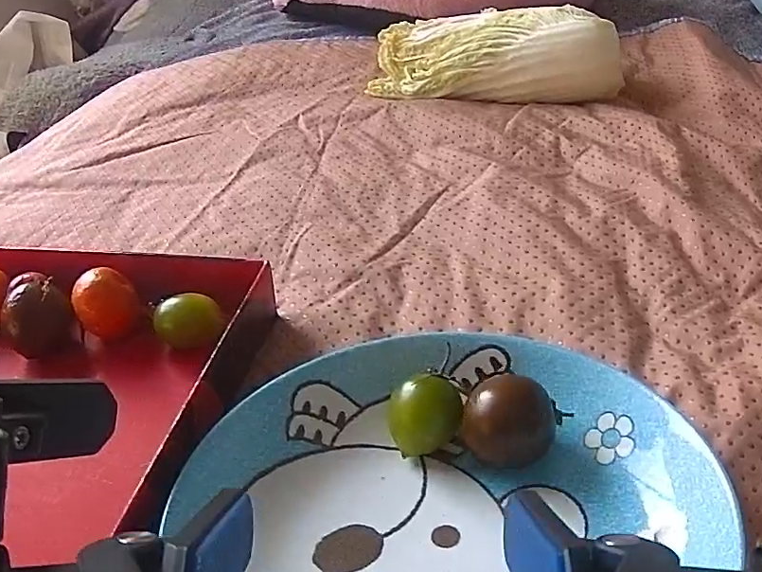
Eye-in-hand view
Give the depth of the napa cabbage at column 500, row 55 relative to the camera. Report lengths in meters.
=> roughly 0.506 m
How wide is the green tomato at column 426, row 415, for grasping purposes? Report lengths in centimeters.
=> roughly 3.4 cm
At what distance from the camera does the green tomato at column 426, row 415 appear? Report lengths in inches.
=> roughly 11.1 in
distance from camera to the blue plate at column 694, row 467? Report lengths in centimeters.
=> roughly 24.2 cm
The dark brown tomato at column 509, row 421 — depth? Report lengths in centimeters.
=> roughly 26.9 cm
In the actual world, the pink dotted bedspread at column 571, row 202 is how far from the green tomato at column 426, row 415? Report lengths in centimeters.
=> roughly 19.3 cm
